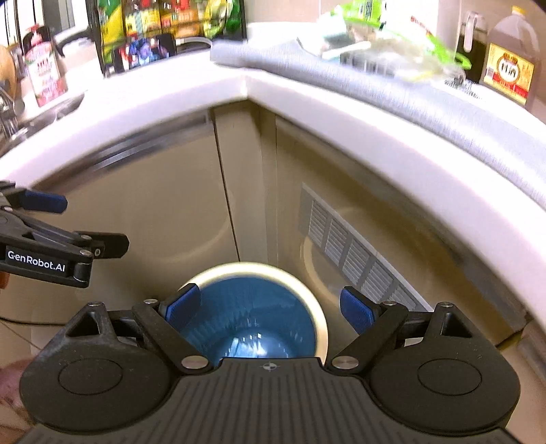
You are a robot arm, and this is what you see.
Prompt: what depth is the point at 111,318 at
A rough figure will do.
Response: Looks like 8 cm.

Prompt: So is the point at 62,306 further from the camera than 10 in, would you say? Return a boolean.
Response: true

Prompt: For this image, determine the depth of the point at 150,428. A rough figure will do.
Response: 3 cm or so.

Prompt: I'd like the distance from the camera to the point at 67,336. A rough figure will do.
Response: 6 cm, roughly.

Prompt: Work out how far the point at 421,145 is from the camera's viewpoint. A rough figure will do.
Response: Depth: 14 cm.

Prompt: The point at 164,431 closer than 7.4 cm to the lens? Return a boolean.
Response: true

